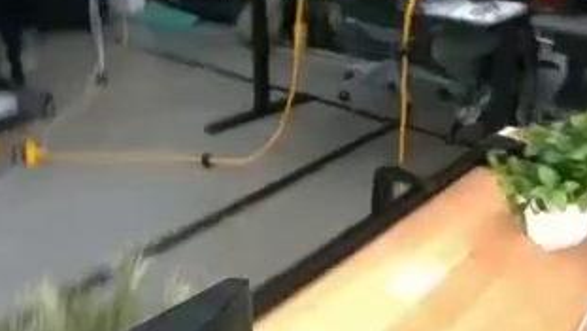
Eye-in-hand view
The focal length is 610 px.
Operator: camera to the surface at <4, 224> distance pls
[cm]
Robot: Around 240 centimetres.
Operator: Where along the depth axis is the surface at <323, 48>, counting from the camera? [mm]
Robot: Around 3368 millimetres.
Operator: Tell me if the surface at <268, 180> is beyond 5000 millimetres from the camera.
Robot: No.
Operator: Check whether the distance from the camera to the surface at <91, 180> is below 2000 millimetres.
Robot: No.
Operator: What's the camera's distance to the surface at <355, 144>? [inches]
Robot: Around 127 inches.
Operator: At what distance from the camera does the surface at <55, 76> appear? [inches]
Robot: Around 155 inches.
